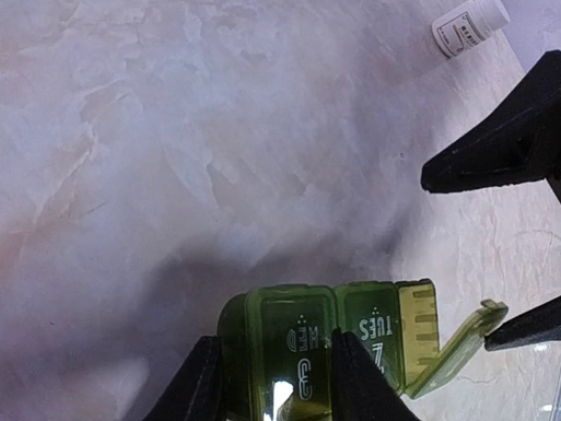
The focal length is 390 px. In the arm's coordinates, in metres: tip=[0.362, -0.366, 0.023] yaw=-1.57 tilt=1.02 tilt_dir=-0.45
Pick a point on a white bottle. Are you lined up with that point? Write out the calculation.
White bottle: pixel (470, 22)
Where the gripper would land, going straight down: (275, 350)
Gap right in the image ≈ 0.170 m
Gap up in the image ≈ 0.201 m
Image right, in the arm's axes = (cos(yaw), sin(yaw)) = (cos(-1.57), sin(-1.57)) = (0.001, -1.000)
Image up, in the arm's axes = (-sin(yaw), cos(yaw)) = (1.000, 0.001)
Move = gap right · image right + gap up · image up = 0.170 · (0.001, -1.000) + 0.201 · (1.000, 0.001) = (0.201, -0.170) m
Target = tip + move = (0.362, -0.366) + (0.201, -0.170) = (0.563, -0.536) m
Distance to move = √(0.201² + (-0.170)²) = 0.263 m
Lined up (within 0.02 m)? 0.263 ≥ 0.02, so no
